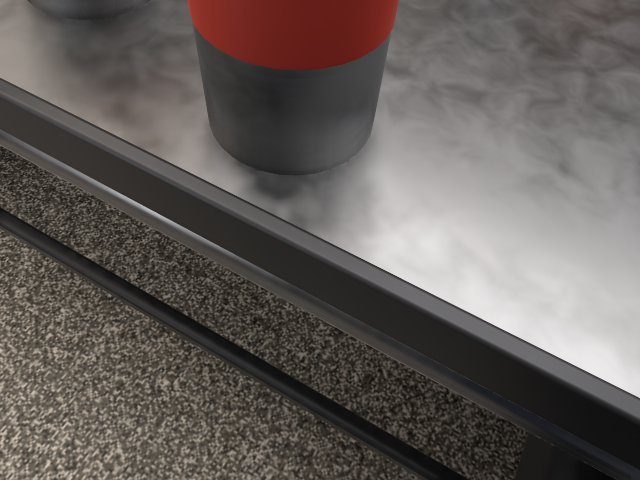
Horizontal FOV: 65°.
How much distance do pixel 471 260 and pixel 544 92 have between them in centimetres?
28.4

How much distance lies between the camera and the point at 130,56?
0.619m

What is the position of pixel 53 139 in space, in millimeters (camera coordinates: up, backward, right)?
(97, -483, -257)

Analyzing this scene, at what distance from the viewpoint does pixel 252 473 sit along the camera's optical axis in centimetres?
114.4

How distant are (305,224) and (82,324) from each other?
104.9 centimetres

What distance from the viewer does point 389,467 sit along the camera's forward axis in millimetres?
1168

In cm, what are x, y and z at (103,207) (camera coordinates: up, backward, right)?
(9.9, -152.4, -65.8)

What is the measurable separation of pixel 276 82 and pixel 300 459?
0.980 meters

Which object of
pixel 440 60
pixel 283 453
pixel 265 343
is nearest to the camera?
pixel 440 60

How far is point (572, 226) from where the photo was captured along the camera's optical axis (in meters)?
0.514

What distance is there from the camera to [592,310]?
461 millimetres

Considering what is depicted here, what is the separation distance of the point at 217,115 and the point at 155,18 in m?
0.258

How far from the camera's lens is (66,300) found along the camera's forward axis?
135.0 cm

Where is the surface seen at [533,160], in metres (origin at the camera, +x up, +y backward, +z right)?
(0.089, -0.562, 0.239)

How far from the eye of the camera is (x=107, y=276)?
1.018m

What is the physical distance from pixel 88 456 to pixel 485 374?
107.0 cm

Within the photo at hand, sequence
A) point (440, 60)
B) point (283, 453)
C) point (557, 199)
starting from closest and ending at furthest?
1. point (557, 199)
2. point (440, 60)
3. point (283, 453)

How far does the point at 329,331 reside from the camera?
1346 mm

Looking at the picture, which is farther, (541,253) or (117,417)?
(117,417)

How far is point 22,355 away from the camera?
1.261m

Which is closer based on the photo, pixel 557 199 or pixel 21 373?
pixel 557 199

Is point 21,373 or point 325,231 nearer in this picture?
point 325,231

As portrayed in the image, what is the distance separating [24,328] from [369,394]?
2.971ft
